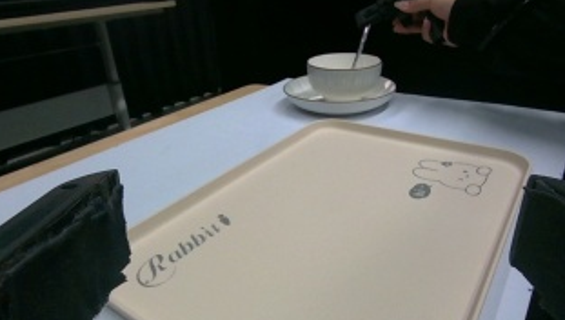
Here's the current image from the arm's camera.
For the spot at (467, 293) and the spot at (28, 40), whose distance to the camera is larger? Answer in a sentence.
=> Looking at the spot at (467, 293) and the spot at (28, 40), the one further back is the spot at (28, 40).
distance from camera to the spot at (135, 106)? Answer in a sentence.
=> The z-distance from the camera to the spot at (135, 106) is 232.9 cm.
If I'm looking through this camera, how far away is the spot at (229, 115)? Answer in a sentence.
=> The scene depth at the spot at (229, 115) is 64.1 cm.
Could you estimate how far the spot at (469, 170) is from the camera? Answer in a sentence.
=> The range from the camera to the spot at (469, 170) is 42.1 cm.
how far the spot at (229, 115) from the spot at (560, 40)
Answer in a sentence.
=> Between the spot at (229, 115) and the spot at (560, 40), the distance is 45.1 cm.
Ranking the spot at (560, 40) and the spot at (420, 270) by distance from the camera, which comes out farther? Answer in a sentence.
=> In this photo, of the spot at (560, 40) and the spot at (420, 270), the more distant one is the spot at (560, 40).
Please compute the straight-line distance between the spot at (467, 293) and the spot at (135, 106). Answer in a sentence.
=> The straight-line distance between the spot at (467, 293) and the spot at (135, 106) is 232.7 cm.
